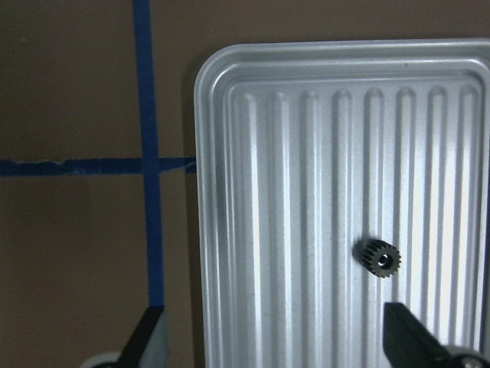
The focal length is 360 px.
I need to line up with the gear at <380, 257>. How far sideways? right 3in
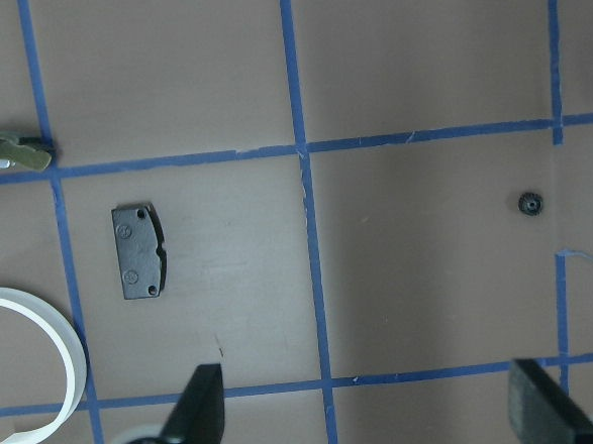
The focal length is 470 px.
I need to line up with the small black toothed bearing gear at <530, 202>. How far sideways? right 7in
